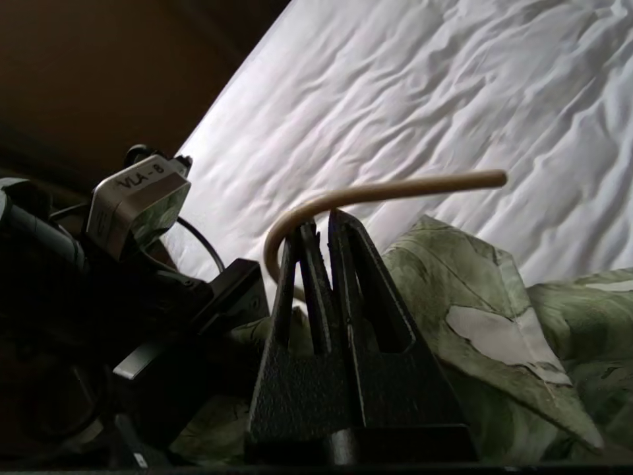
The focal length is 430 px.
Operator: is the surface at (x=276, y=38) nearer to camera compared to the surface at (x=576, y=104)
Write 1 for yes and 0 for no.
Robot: 0
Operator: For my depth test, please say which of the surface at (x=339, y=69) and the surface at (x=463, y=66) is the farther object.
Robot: surface at (x=339, y=69)
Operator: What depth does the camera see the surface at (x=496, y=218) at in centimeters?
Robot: 51.9
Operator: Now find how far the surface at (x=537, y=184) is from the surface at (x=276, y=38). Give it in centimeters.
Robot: 56.7
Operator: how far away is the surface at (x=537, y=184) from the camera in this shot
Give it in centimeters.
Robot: 50.9
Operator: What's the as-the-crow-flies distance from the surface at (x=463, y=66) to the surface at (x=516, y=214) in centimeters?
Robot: 23.3
